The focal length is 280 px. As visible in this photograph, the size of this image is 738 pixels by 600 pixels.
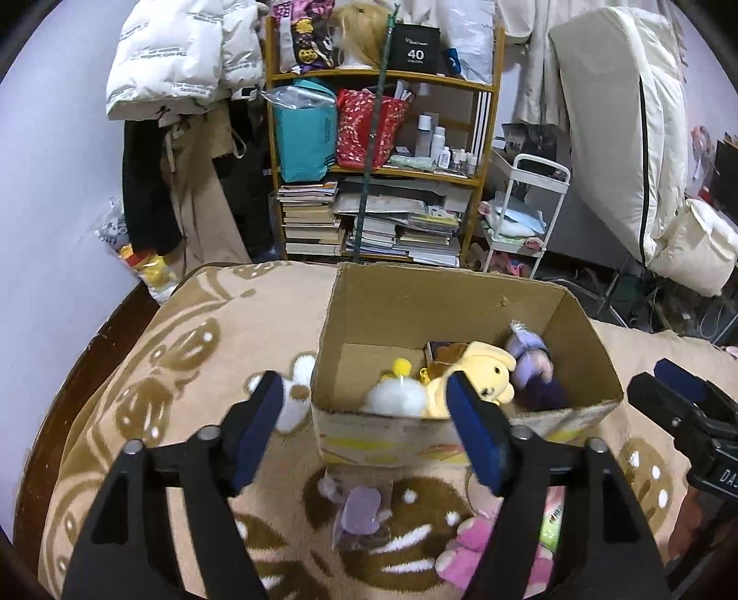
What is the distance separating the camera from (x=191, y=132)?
631 mm

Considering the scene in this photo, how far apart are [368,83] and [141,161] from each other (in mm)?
724

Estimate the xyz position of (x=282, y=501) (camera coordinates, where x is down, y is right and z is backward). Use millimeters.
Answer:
(167, -69, -187)

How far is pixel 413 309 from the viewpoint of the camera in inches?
11.01

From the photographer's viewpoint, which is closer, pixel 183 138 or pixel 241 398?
pixel 241 398

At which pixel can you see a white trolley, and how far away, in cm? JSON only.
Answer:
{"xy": [521, 221], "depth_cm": 76.7}

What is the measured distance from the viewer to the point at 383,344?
12.47 inches

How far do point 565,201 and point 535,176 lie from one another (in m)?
0.607

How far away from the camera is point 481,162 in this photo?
2.535 ft

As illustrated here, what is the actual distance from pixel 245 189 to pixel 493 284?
0.980 meters

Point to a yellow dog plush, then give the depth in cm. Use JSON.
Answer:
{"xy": [485, 369], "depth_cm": 22.8}

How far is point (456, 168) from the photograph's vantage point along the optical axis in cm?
86.0

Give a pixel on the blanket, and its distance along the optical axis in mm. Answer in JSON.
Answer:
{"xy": [161, 393], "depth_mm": 256}

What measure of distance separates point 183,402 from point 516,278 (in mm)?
374

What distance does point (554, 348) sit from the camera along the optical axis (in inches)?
10.47

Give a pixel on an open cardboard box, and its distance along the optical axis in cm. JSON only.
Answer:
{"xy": [461, 304], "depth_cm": 27.3}

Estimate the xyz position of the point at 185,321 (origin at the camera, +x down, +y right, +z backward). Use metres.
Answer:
(0.030, -0.260, -0.354)

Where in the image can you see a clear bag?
(362, 507)

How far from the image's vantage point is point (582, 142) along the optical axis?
0.619m

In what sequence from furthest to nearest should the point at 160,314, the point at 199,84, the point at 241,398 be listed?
1. the point at 199,84
2. the point at 160,314
3. the point at 241,398

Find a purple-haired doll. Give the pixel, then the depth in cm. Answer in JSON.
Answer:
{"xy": [530, 364], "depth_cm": 24.3}

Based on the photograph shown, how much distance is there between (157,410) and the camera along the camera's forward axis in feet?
0.790

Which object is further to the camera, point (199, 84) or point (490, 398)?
point (199, 84)
